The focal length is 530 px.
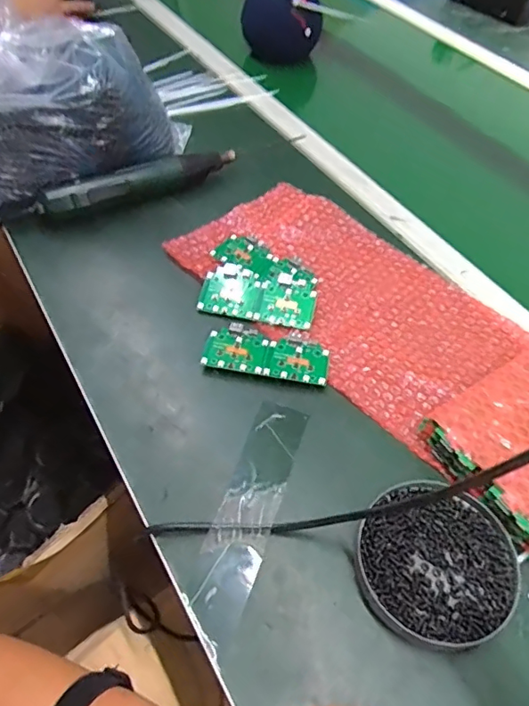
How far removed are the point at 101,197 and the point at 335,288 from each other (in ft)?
0.95

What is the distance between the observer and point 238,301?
54.8 cm

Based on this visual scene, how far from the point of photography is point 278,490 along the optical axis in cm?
42.9

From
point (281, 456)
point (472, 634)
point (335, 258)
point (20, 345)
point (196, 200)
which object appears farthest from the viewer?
point (20, 345)

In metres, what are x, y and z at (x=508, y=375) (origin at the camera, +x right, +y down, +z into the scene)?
(0.210, 0.020, 0.457)

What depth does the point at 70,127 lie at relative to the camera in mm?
570

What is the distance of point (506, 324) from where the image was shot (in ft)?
1.78

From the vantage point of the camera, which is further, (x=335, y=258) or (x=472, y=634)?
(x=335, y=258)

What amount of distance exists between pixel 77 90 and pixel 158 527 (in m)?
0.45

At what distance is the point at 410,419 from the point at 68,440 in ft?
2.60

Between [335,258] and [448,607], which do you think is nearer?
[448,607]

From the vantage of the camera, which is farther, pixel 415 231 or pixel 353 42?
pixel 353 42

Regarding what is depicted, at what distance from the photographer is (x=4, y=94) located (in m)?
0.59

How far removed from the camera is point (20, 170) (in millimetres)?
592

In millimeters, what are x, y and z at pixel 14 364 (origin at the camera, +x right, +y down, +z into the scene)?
(-483, 22, 1025)

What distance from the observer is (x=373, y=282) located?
572mm

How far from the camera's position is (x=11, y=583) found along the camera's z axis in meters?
0.50

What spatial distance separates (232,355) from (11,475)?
741mm

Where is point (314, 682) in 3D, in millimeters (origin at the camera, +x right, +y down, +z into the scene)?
(33, 216, 348)

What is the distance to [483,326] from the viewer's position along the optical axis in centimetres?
53.9

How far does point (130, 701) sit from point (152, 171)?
53.8cm

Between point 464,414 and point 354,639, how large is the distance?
7.55 inches

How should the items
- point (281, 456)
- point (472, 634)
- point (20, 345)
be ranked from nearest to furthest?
point (472, 634) < point (281, 456) < point (20, 345)
